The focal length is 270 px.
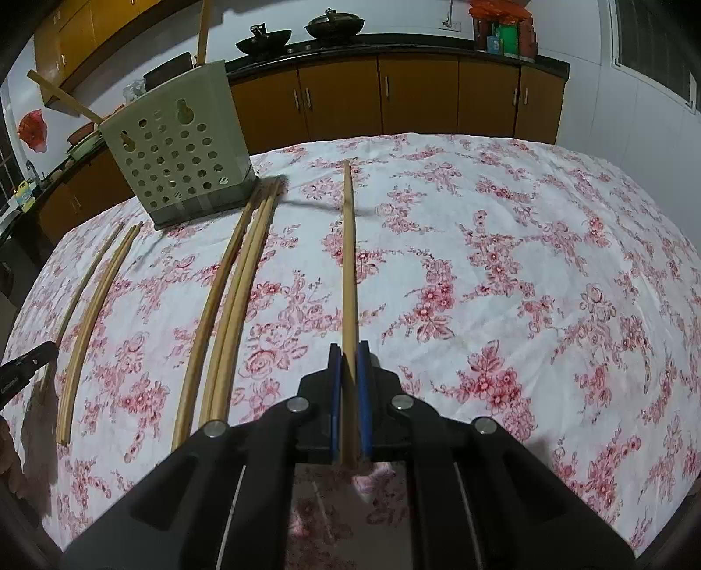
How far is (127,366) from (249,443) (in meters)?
0.150

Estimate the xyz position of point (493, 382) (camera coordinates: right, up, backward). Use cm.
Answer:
(7.1, -4.7, -11.2)

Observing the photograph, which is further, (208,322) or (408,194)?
(408,194)

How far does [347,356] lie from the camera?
5.11 inches

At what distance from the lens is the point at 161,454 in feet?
0.325

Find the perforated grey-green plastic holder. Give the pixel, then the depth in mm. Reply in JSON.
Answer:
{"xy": [175, 162], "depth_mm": 193}

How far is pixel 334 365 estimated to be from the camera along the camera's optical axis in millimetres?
98

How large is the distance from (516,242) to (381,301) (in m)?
0.117

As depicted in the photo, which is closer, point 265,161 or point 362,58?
point 265,161

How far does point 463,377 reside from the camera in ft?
0.383

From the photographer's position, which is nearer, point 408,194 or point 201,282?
point 201,282

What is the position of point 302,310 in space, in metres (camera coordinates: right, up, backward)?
(-0.027, -0.014, -0.154)

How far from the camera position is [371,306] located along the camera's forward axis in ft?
0.496

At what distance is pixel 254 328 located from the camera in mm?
149

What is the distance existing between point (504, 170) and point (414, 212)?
0.152 meters

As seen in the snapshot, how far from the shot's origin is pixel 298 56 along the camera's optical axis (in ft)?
2.929

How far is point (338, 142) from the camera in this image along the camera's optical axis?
1.045 ft

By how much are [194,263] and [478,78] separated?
1.524 m
